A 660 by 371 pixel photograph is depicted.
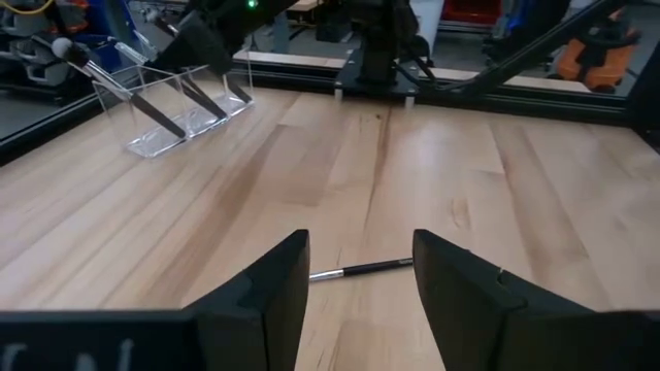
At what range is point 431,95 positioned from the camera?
0.500m

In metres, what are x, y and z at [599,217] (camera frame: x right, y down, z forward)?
(0.252, 0.028, 0.312)

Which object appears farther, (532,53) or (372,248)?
(532,53)

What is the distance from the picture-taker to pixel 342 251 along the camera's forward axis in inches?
10.66

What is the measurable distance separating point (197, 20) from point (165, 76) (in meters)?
0.099

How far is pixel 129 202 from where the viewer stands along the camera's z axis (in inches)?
12.28

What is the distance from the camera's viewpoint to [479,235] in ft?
0.948

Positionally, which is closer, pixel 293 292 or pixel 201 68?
pixel 293 292

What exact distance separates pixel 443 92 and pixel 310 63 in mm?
263

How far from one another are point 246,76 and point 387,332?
1.239ft

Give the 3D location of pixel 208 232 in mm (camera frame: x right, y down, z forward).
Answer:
(-105, 37, 284)

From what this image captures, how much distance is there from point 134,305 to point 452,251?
0.746 feet

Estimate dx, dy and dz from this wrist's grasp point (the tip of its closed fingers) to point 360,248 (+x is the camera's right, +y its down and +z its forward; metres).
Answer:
(0.013, 0.030, 0.164)

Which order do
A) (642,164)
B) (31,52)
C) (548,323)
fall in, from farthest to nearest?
(31,52) > (642,164) > (548,323)

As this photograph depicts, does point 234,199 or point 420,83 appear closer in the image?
point 234,199

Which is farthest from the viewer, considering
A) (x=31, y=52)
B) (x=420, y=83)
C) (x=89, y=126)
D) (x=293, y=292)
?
(x=31, y=52)

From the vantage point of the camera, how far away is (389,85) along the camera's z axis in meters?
0.503

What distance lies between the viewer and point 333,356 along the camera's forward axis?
20.3 centimetres

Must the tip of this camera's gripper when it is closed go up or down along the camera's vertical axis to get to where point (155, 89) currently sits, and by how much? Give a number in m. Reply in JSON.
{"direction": "up", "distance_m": 0.126}

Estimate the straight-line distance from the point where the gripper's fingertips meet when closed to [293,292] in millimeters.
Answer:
35

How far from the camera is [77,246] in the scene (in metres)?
0.266

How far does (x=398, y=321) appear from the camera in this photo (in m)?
0.223

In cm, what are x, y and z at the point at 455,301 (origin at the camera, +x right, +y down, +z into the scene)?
(2.8, 2.6, 7.7)

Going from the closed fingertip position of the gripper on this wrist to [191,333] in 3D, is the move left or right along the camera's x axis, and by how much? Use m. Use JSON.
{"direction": "left", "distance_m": 0.025}

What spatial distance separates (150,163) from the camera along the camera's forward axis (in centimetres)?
36.5

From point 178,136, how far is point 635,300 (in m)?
0.455

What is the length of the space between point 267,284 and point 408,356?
0.170 m
